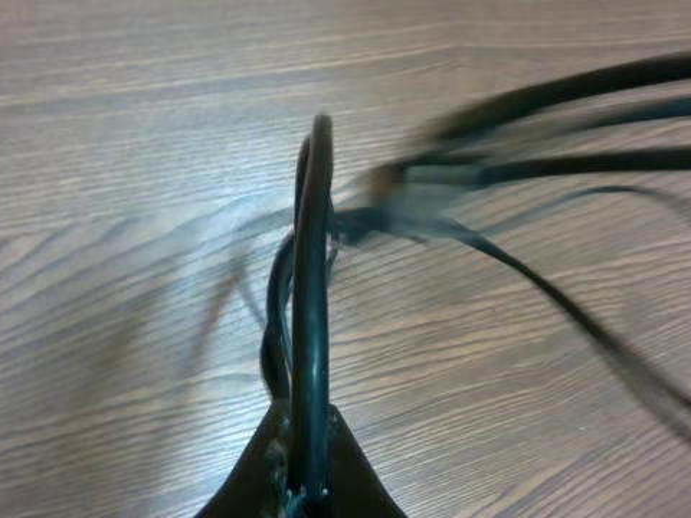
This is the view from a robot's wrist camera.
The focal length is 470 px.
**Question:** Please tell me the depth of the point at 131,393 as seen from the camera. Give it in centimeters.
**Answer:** That's 31 centimeters.

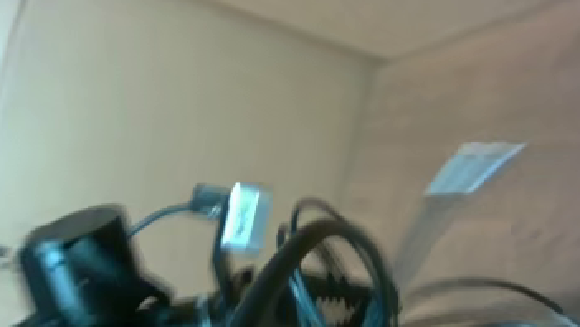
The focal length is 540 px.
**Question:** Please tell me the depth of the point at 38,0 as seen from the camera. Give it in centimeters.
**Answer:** That's 89 centimeters.

